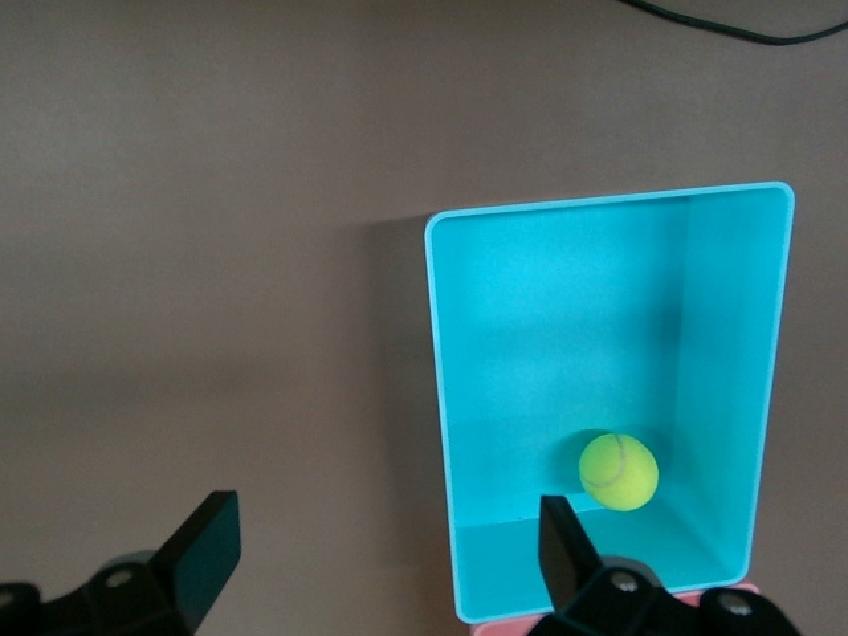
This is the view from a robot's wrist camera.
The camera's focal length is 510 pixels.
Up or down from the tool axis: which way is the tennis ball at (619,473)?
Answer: Move down.
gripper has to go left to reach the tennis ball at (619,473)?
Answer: no
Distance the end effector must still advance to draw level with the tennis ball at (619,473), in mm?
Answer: Close to 252 mm.
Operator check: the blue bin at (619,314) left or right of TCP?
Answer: I'm going with right.
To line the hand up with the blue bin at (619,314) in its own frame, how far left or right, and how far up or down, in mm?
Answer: Shift 182 mm right and 31 mm up.
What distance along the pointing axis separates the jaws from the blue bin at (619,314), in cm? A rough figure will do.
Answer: The blue bin at (619,314): 29 cm.
